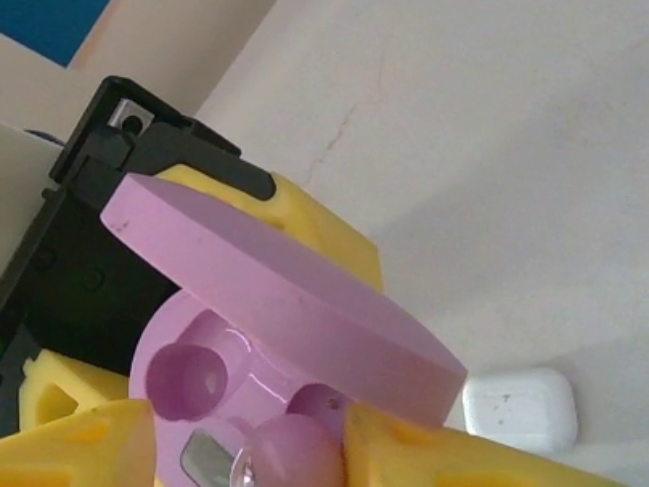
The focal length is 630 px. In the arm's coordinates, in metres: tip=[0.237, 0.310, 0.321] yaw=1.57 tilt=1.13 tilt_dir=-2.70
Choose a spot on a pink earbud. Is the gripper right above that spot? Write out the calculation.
Pink earbud: pixel (288, 474)
Spot straight below the gripper: (250, 430)
Error right in the image ≈ 0.010 m
Error up in the image ≈ -0.007 m
Image right, in the arm's axes = (cos(yaw), sin(yaw)) = (cos(1.57), sin(1.57)) = (0.001, 1.000)
Image up, in the arm's axes = (-sin(yaw), cos(yaw)) = (-1.000, 0.001)
Move = error right · image right + error up · image up = 0.010 · (0.001, 1.000) + (-0.007) · (-1.000, 0.001) = (0.007, 0.010) m
New position = tip + move = (0.237, 0.310) + (0.007, 0.010) = (0.244, 0.320) m
Distance to move = √(0.007² + 0.010²) = 0.012 m
Lined up (within 0.02 m)? 0.012 < 0.02, so yes
